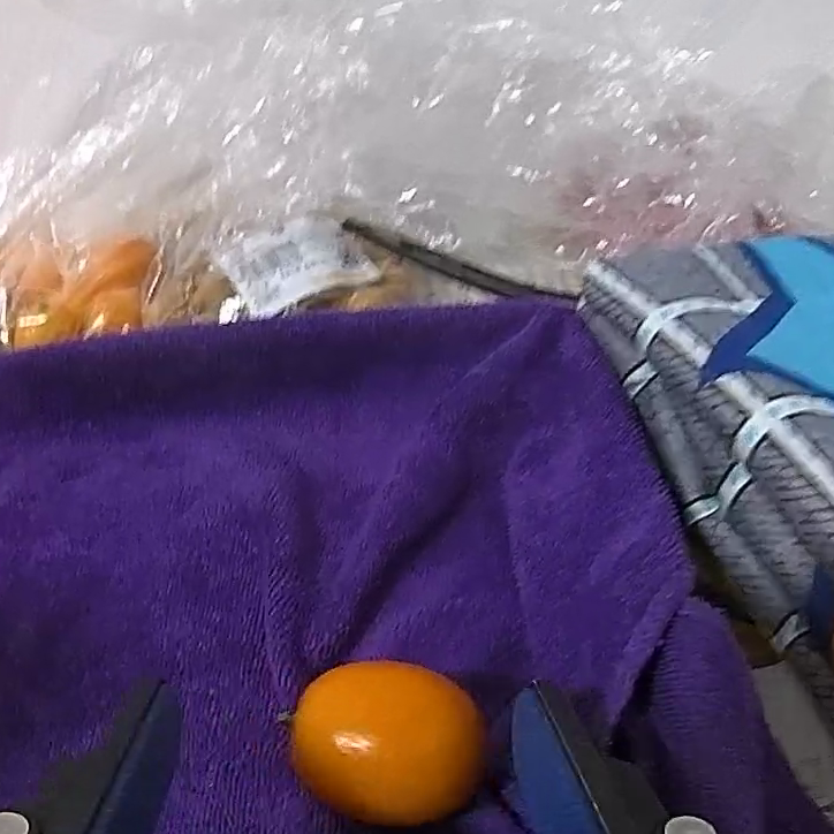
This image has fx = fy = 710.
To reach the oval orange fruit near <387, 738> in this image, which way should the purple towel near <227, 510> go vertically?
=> down
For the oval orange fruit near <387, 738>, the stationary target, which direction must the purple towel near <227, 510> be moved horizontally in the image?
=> right
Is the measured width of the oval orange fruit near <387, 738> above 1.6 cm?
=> yes
